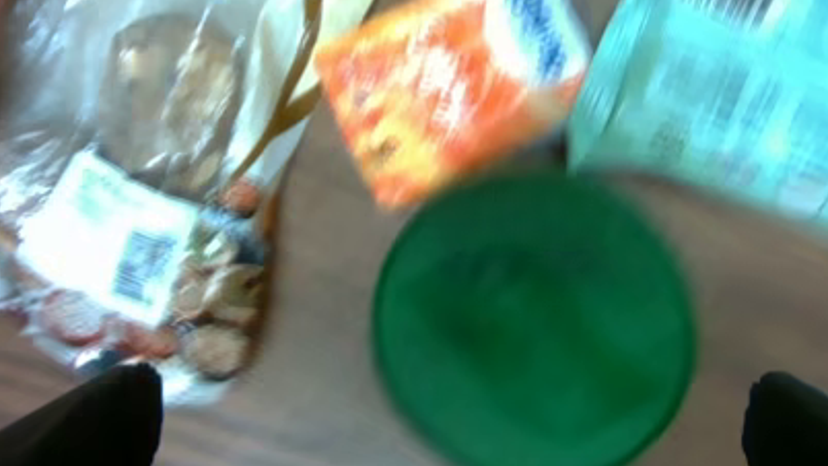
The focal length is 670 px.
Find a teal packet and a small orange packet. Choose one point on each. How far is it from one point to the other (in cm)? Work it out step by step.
Teal packet: at (798, 87), depth ≈ 18.0 cm
Small orange packet: at (454, 77), depth ≈ 19.2 cm
Difference across the image ≈ 9.3 cm
Depth difference = 19.2 − 18.0 = 1.2 cm
Distance = √(difference across the image² + depth difference²) = √(9.3² + 1.2²) = 9.4 cm
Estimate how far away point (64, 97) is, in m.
0.211
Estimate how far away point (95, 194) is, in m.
0.202
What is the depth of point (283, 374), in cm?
22.5
